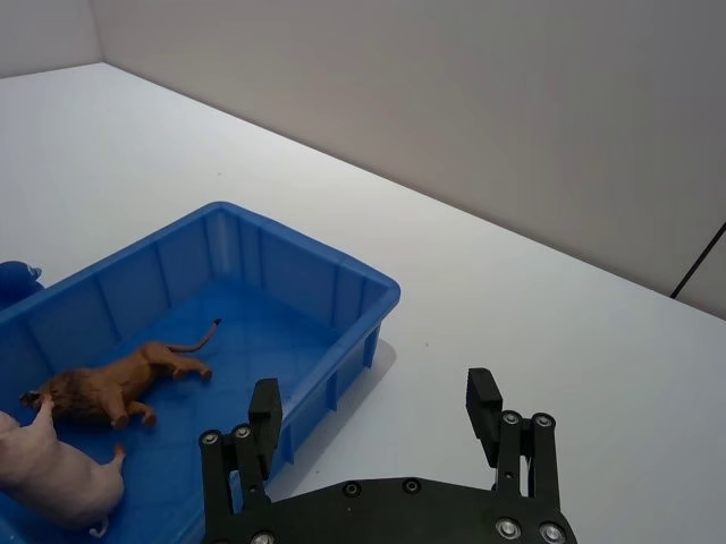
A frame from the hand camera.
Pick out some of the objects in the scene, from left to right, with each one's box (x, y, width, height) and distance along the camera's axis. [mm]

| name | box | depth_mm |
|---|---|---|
| blue plastic bin | [0, 203, 400, 341] | 367 |
| blue toy animal | [0, 261, 44, 48] | 311 |
| pink pig figurine | [0, 397, 125, 140] | 197 |
| brown lion figurine | [20, 318, 201, 110] | 261 |

